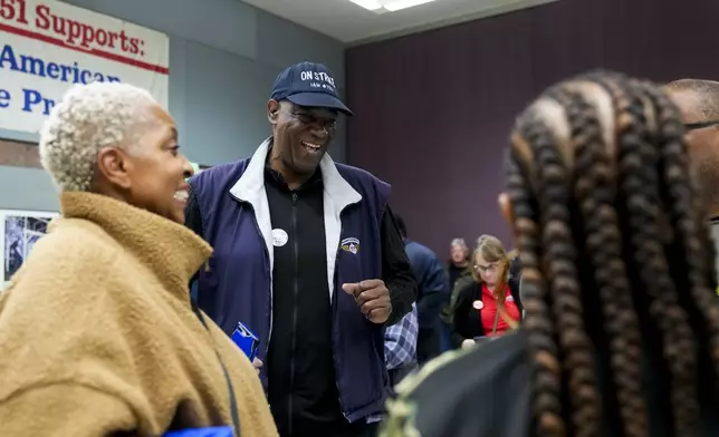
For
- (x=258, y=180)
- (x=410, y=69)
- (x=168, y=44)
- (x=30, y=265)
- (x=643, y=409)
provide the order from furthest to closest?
(x=410, y=69) → (x=168, y=44) → (x=258, y=180) → (x=30, y=265) → (x=643, y=409)

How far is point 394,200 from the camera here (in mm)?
7363

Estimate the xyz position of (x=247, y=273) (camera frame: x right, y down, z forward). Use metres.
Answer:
(-0.30, 0.15, 1.99)

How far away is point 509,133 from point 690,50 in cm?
575

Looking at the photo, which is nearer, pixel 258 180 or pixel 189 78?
pixel 258 180

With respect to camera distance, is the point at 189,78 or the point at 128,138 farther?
the point at 189,78

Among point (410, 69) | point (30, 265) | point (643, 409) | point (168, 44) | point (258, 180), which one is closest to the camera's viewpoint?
point (643, 409)

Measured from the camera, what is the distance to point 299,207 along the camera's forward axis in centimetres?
212

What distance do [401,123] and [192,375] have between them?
6179 millimetres

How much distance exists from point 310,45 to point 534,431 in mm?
6688

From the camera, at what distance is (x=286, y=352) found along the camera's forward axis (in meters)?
1.99

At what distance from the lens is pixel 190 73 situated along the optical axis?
5.83m

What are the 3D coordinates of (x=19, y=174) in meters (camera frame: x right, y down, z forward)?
(-2.11, -0.27, 4.56)

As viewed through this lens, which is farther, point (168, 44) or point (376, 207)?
point (168, 44)

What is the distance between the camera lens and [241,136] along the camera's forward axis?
630 centimetres

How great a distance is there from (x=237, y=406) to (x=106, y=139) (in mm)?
565

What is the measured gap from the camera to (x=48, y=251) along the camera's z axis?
4.10 ft

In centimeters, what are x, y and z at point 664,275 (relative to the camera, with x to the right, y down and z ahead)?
(30, 6, 73)

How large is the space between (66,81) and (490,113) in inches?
147

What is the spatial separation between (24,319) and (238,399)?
1.42 ft

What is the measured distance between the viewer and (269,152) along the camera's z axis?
7.29 ft

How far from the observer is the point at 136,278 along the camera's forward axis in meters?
1.30

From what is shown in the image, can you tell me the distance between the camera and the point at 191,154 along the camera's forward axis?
5770 mm
